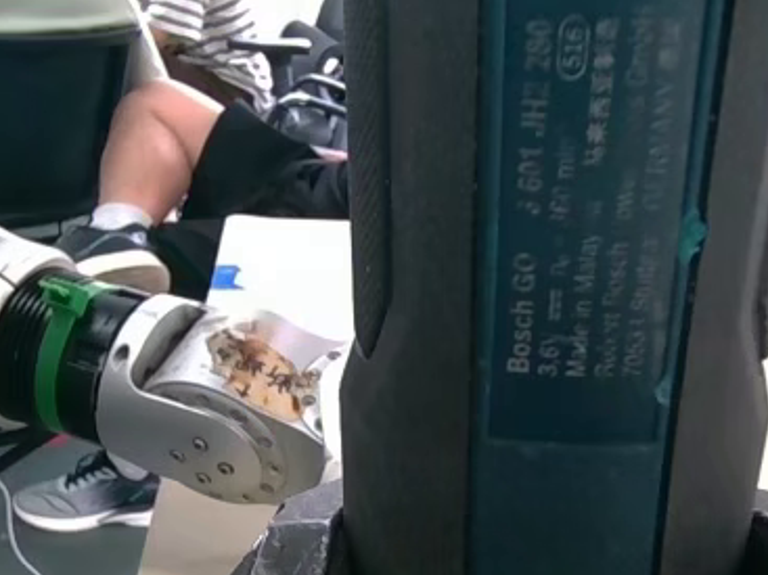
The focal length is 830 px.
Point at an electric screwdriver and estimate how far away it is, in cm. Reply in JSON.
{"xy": [582, 84], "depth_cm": 5.6}
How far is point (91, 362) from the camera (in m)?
0.259
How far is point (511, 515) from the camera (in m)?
0.065
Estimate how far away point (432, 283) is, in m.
0.061
